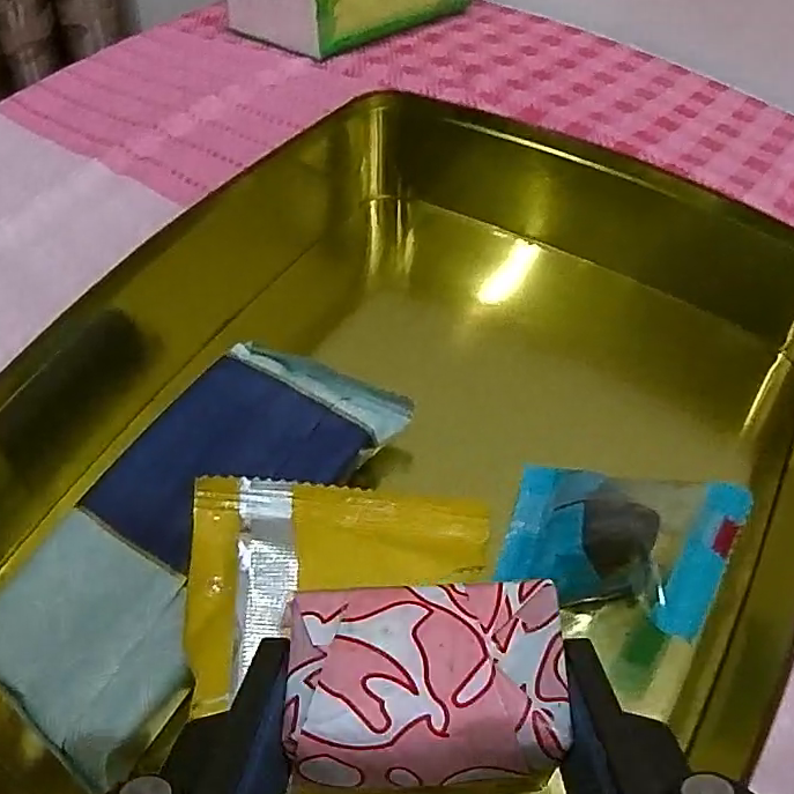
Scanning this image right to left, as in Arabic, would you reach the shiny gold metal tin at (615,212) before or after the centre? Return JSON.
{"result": "before"}

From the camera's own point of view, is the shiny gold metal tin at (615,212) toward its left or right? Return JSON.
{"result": "right"}

